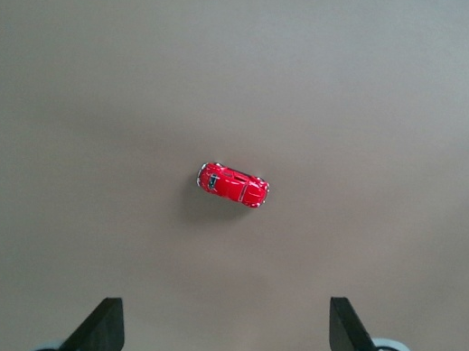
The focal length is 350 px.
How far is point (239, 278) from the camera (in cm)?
60.8
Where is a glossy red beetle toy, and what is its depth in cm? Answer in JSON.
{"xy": [231, 184], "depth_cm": 52.9}
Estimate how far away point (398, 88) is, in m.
0.535
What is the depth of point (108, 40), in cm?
50.0
